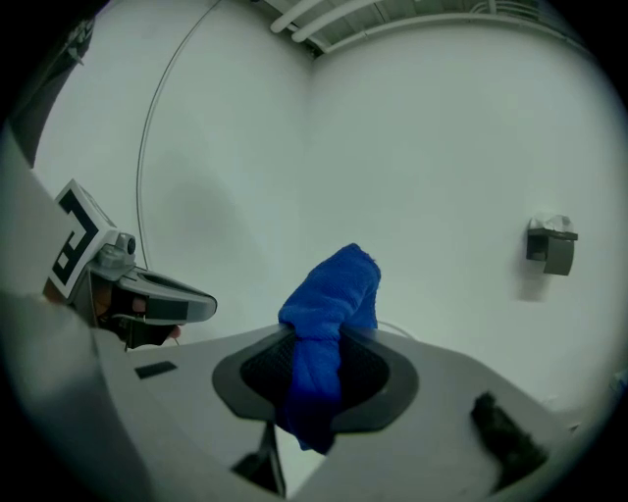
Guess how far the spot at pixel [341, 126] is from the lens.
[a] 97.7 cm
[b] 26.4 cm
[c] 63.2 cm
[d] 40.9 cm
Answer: c
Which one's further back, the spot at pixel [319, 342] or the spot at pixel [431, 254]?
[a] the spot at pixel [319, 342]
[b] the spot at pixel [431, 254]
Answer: b
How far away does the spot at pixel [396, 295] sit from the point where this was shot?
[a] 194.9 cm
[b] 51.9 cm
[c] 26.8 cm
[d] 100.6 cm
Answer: b
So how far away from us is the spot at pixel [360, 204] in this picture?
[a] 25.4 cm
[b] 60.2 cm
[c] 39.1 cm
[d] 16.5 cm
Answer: b
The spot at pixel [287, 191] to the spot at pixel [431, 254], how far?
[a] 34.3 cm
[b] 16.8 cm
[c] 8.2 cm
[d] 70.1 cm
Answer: d
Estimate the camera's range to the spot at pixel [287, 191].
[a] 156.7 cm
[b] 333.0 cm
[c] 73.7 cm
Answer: c
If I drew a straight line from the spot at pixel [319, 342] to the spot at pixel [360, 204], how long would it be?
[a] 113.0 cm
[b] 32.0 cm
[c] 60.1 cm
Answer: c
